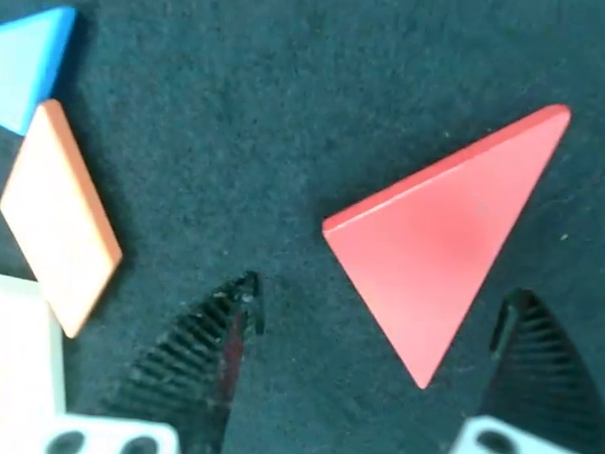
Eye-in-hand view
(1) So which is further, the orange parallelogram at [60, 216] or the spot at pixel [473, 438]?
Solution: The orange parallelogram at [60, 216]
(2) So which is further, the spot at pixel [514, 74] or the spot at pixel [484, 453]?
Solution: The spot at pixel [514, 74]
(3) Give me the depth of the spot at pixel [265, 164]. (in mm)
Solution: 127 mm
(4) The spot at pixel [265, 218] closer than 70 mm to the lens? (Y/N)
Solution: N
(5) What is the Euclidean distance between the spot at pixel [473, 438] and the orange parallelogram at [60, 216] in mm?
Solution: 117 mm
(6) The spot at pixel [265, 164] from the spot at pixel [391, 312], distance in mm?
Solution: 62 mm
